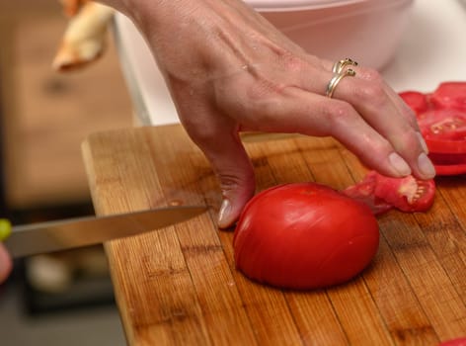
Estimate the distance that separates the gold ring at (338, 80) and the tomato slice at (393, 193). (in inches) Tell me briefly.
That's roughly 3.5 inches.
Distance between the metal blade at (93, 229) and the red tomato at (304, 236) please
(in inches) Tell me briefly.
roughly 4.4 inches
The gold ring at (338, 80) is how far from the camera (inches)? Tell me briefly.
Close to 32.8 inches.
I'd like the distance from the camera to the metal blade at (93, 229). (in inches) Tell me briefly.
The depth is 32.2 inches.
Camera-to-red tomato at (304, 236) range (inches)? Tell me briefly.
Estimated at 32.1 inches.
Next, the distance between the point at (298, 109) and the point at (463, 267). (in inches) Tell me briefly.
Best guess: 5.0 inches.
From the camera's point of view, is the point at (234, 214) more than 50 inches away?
No
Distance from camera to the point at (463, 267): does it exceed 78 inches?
No
